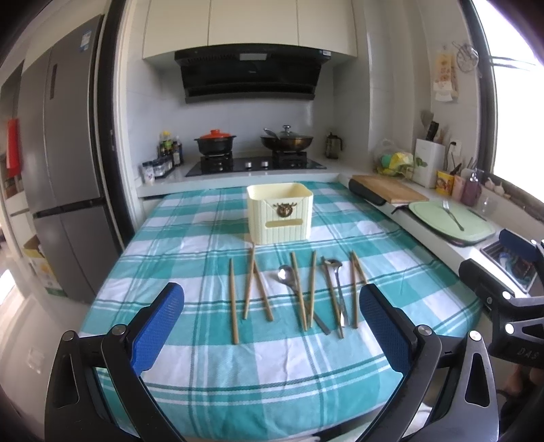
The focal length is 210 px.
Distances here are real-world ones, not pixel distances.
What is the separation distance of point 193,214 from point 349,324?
609mm

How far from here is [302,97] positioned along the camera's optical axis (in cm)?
124.0

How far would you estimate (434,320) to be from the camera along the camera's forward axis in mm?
276

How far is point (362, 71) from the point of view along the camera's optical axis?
893mm

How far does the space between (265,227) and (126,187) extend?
28.65 inches

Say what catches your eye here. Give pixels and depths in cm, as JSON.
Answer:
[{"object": "cream box", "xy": [279, 213], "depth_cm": 50.3}, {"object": "chopsticks", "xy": [233, 301], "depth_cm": 36.2}, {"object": "stove", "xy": [255, 165], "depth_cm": 113.0}, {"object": "red-lidded pot", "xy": [215, 141], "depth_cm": 105.4}]

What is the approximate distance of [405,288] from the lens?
36.6 centimetres

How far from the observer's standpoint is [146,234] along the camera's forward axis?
585 millimetres

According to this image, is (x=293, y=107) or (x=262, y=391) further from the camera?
(x=293, y=107)

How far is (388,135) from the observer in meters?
1.021

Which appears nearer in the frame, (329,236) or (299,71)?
(329,236)

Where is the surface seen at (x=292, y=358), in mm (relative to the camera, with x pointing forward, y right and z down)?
(258, 33, 192)

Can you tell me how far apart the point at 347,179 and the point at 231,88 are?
0.917 metres

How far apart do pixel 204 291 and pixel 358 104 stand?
1.272m

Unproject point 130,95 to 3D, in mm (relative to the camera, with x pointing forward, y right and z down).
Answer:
(695, -670, -620)

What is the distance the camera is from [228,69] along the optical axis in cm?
100.1

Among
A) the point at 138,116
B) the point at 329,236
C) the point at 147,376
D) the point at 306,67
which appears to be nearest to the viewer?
the point at 147,376

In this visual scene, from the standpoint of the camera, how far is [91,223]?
82.4 cm
